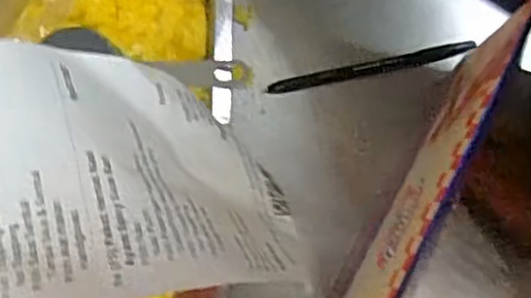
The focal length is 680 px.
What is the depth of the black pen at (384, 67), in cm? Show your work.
Edge pixels: (265, 92), (476, 46)
Physical size parallel to the image plane ≈ 15.2 cm
Size in the image = √((476 − 265)² + (92 − 46)²) = 216 px
Distance = focal length × physical size / size in the image = 680 × 15.2 / 216 = 47.9 cm
